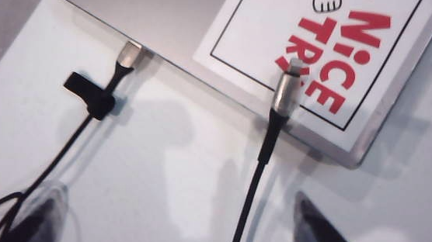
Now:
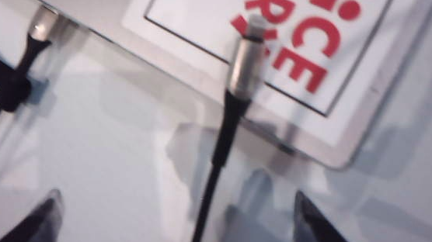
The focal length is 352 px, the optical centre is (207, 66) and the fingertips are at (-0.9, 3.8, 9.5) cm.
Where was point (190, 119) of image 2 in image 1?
[240, 130]
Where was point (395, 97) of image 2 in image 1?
[393, 119]
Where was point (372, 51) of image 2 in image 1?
[377, 86]
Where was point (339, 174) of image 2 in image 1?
[352, 173]
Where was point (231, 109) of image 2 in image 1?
[274, 123]
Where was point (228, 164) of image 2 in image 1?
[268, 165]
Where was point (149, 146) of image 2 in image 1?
[206, 151]
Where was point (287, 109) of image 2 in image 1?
[315, 124]
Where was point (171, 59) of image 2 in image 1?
[229, 85]
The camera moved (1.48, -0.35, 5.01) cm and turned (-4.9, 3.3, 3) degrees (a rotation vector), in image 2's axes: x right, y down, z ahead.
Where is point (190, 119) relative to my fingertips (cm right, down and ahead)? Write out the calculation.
Match in image 1: (240, 130)
Lens distortion: small
With the camera's turn undone = (240, 130) rotated by (4.9, -3.3, -3) degrees = (222, 98)
Shift in x = 222 - 190 = 32 px
Pixels from centre = 222 - 207 = 15 px
Depth = (focal length * move right - pixels from centre * move ahead) / shift = (352 * 1.48 - 15 * 5.01) / 32 = (520.96 - 75.15) / 32 = 445.81 / 32 = 13.9 cm
Right of the camera = (x - centre x) * depth / focal length = (190 - 207) * 13.9 / 352 = -0.7 cm
Down from the camera = (y - centre y) * depth / focal length = (119 - 66) * 13.9 / 352 = 2.1 cm
Offset = (right, down, depth) - fingertips = (-0.7, 2.1, 13.9) - (-0.9, 3.8, 9.5) = (0.2, -1.7, 4.4) cm
Would closing now pinch that exact spot? no
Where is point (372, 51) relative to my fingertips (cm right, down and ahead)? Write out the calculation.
Match in image 1: (377, 86)
Lens distortion: small
With the camera's turn undone = (377, 86) rotated by (4.9, -3.3, -3) degrees = (353, 48)
Shift in x = 353 - 372 = -19 px
Pixels from centre = 353 - 207 = 146 px
Depth = (focal length * move right - pixels from centre * move ahead) / shift = (352 * 1.48 - 146 * 5.01) / (-19) = (520.96 - 731.46) / (-19) = -210.5 / (-19) = 11.1 cm
Right of the camera = (x - centre x) * depth / focal length = (372 - 207) * 11.1 / 352 = 5.2 cm
Down from the camera = (y - centre y) * depth / focal length = (51 - 66) * 11.1 / 352 = -0.5 cm
Offset = (right, down, depth) - fingertips = (5.2, -0.5, 11.1) - (-0.9, 3.8, 9.5) = (6.1, -4.3, 1.6) cm
Would closing now pinch that exact spot? no
